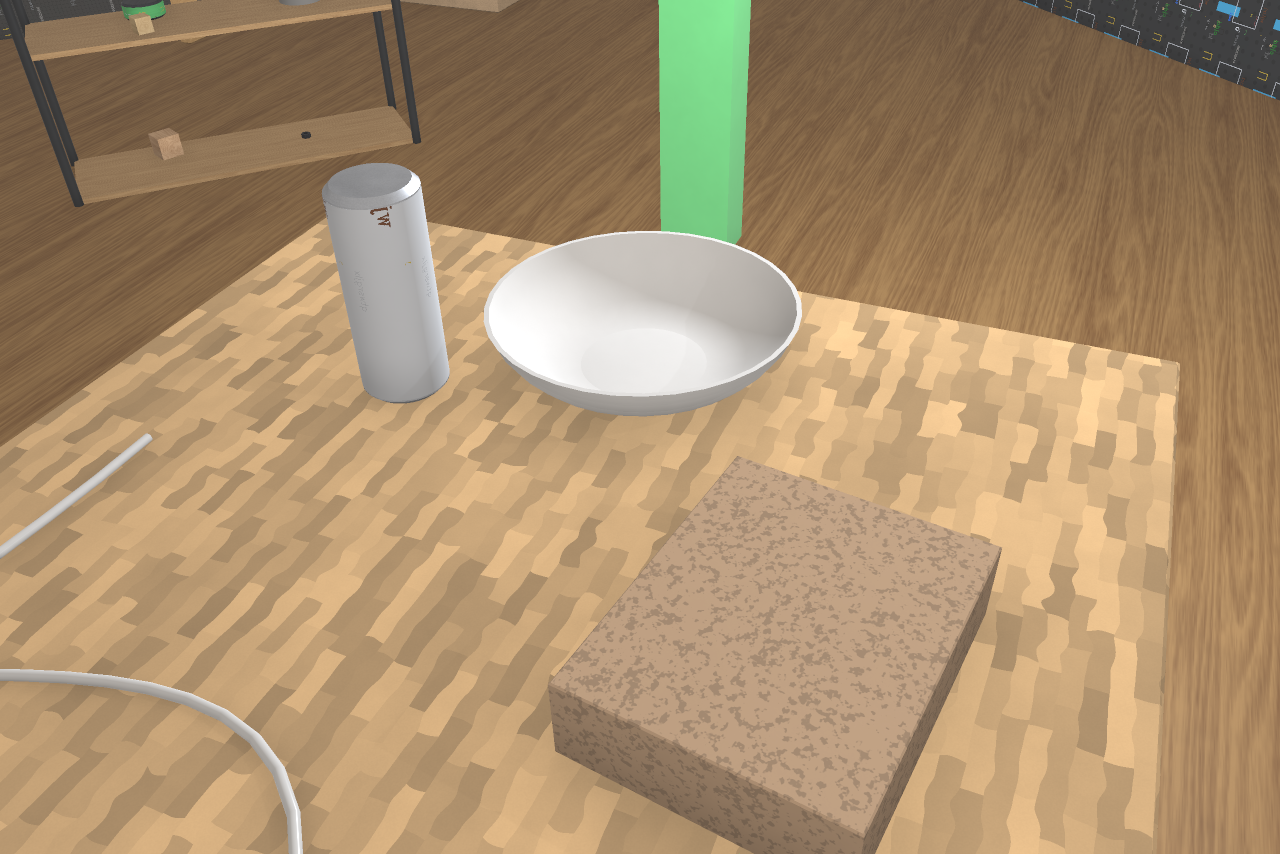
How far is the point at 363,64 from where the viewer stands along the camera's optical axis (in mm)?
3020

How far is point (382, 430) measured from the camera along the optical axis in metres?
0.63

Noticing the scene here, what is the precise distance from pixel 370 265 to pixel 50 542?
218 mm

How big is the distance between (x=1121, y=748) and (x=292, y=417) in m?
0.47

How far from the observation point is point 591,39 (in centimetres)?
315.4

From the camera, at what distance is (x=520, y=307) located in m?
0.68

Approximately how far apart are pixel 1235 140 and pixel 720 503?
248.5 centimetres

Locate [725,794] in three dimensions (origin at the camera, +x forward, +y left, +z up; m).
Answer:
(0.398, -0.032, -0.136)

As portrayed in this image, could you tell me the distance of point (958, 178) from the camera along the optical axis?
92.51 inches

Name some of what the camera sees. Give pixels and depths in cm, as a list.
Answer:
- can (388,280): 59.4 cm
- box (778,663): 42.7 cm

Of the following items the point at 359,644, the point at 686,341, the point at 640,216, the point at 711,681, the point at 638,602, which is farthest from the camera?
the point at 640,216

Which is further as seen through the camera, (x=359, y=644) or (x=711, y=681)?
(x=359, y=644)

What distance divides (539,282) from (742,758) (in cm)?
38.6

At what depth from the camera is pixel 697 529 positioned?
490 mm

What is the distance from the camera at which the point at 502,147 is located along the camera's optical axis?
2.54 meters

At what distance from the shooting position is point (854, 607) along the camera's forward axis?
45.0cm

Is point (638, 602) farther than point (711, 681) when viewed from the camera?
Yes

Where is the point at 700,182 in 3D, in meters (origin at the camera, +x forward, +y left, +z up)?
(2.012, -0.113, 0.457)
